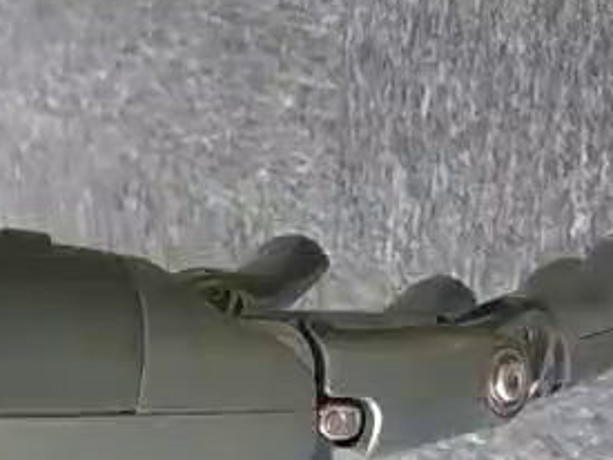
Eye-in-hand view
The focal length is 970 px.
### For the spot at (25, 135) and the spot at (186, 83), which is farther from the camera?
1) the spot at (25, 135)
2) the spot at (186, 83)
1) the spot at (25, 135)

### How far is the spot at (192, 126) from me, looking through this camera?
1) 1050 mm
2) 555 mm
1) 1050 mm

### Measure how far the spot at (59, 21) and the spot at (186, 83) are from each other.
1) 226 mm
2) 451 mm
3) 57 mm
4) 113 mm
1) 226 mm

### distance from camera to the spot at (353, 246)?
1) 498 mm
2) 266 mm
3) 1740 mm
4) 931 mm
4) 931 mm

